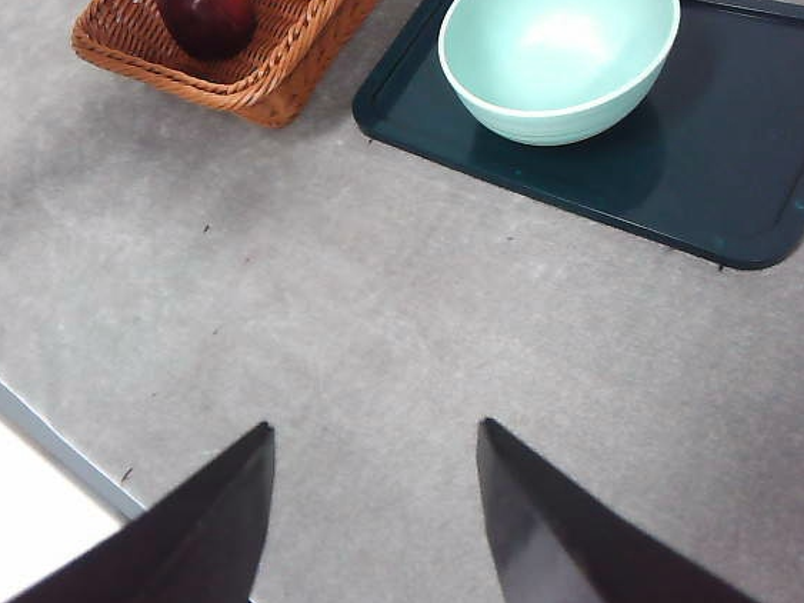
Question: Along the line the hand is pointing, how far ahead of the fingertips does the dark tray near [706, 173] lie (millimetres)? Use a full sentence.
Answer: Looking down the gripper's axis, the fingertips are behind the dark tray by 227 mm.

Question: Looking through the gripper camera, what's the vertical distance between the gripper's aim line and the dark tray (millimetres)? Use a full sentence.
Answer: The TCP, moving up or down in the tool frame to center on the dark tray, needs to go 6 mm up.

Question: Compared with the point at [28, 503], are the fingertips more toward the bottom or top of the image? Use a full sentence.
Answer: The fingertips are closer to the top edge than the point at [28, 503].

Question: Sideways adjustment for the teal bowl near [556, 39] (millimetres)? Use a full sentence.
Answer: Taken left-right from the claw, the teal bowl is located 110 mm to the right.

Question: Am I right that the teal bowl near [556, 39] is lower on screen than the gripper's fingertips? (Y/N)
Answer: N.

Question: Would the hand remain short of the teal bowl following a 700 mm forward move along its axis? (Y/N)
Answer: N

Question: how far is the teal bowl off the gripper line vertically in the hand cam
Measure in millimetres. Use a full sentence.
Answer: The up/down move of the end effector in its own frame that lines it up with the teal bowl is 70 mm up.

